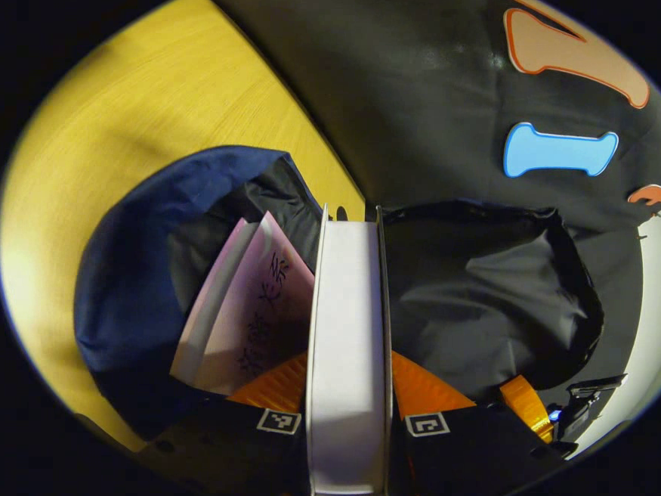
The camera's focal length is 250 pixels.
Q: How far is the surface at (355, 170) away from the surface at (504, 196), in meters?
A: 0.317 meters.
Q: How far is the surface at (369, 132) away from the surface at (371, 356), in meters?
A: 0.344 meters.
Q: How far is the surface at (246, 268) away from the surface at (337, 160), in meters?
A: 0.333 meters.
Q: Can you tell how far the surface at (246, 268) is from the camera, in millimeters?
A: 153 millimeters.
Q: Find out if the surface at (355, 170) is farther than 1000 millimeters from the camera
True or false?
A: False.
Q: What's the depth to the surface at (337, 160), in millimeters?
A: 415 millimeters.
